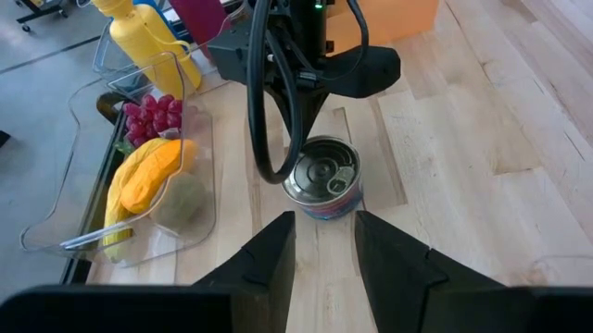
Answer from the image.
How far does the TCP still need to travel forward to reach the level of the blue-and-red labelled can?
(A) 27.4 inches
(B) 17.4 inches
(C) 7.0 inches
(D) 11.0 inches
C
